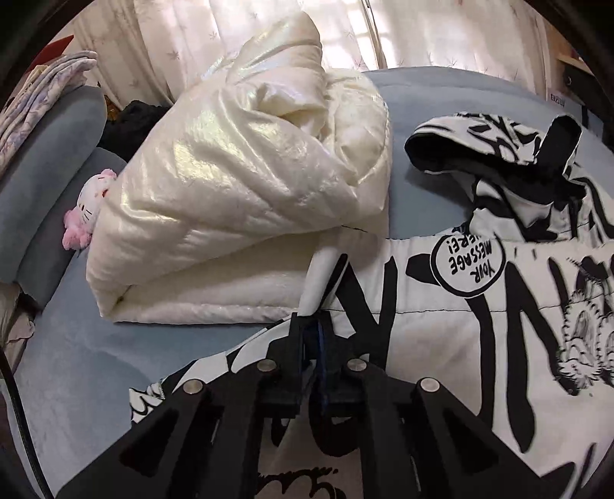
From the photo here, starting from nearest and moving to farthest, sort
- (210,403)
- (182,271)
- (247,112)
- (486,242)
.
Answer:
(210,403), (247,112), (486,242), (182,271)

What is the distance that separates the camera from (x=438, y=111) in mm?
274

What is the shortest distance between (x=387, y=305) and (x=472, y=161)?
0.14 m

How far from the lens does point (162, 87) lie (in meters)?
0.69

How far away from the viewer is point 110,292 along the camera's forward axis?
0.512 feet

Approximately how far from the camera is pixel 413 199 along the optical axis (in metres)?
0.17

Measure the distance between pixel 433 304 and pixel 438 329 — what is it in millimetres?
14

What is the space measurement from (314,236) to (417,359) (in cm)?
8.6

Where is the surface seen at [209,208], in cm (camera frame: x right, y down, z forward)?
(-4.1, -2.3, 9.4)

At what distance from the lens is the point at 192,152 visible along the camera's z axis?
3.56 inches

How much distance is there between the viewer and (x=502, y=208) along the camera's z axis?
12.2 centimetres

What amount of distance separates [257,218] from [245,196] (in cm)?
1.2

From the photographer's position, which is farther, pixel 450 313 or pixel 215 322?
pixel 215 322

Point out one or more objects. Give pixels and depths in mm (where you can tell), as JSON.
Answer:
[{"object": "bed", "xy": [434, 100], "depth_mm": 316}, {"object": "bundled-up shiny cream duvet", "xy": [238, 184], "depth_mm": 90}, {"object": "big black-and-white printed garment", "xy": [453, 307], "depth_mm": 102}, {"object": "little pink-and-white plush cat", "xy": [86, 213]}]

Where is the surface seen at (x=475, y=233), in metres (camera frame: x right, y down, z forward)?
(0.106, -0.017, 0.120)

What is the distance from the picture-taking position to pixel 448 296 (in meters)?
0.11

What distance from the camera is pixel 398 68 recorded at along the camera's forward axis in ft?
2.04

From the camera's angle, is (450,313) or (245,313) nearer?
(450,313)
